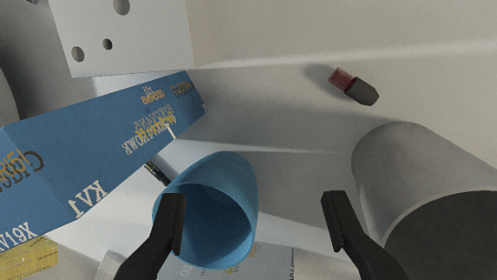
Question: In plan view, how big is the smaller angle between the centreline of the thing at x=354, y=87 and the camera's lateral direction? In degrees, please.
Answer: 31

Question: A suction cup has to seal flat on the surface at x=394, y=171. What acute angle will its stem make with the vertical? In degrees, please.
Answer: 87

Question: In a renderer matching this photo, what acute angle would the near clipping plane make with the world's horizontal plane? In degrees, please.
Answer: 24

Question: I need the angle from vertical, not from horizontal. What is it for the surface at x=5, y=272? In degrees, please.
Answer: 33

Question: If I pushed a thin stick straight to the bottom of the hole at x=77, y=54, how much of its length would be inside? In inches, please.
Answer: 0.2

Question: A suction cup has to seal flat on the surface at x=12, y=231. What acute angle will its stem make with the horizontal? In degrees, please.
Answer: 90

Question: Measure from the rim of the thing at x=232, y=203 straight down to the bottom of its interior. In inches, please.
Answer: 2.8

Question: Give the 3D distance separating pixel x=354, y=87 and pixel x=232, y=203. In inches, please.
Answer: 6.0

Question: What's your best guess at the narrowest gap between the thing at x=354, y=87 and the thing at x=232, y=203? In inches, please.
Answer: 3.7

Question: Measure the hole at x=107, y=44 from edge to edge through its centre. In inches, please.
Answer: 0.3

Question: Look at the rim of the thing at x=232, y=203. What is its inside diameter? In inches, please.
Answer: 2.9

